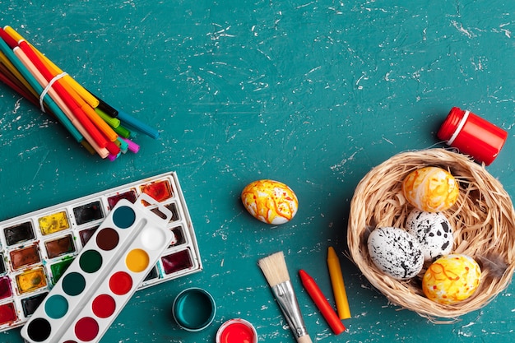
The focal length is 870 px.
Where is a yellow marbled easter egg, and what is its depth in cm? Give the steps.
Pixel: (452, 279)
Edge pixels: (423, 290), (480, 267)
Size in pixels = √((480 - 423)² + (290 - 267)²) = 61 px
Actual size ≈ 5.6 cm
Distance = focal length × actual size / size in pixels = 870 × 5.6 / 61 = 79.9 cm
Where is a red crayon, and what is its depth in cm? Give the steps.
Pixel: (322, 303)
Edge pixels: (300, 270), (341, 332)
Size in pixels = √((341 - 300)² + (332 - 270)²) = 74 px
Actual size ≈ 7.4 cm
Distance = focal length × actual size / size in pixels = 870 × 7.4 / 74 = 87.0 cm
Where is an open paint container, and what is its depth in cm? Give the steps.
Pixel: (193, 309)
Edge pixels: (178, 325), (209, 294)
Size in pixels = √((209 - 178)² + (325 - 294)²) = 44 px
Actual size ≈ 4.3 cm
Distance = focal length × actual size / size in pixels = 870 × 4.3 / 44 = 85.0 cm
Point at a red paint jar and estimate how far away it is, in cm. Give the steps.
Pixel: (472, 135)
Edge pixels: (443, 122), (500, 149)
Size in pixels = √((500 - 443)² + (149 - 122)²) = 63 px
Actual size ≈ 6.3 cm
Distance = focal length × actual size / size in pixels = 870 × 6.3 / 63 = 87.0 cm
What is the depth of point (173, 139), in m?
0.877
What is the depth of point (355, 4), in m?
0.907
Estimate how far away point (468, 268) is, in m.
0.800
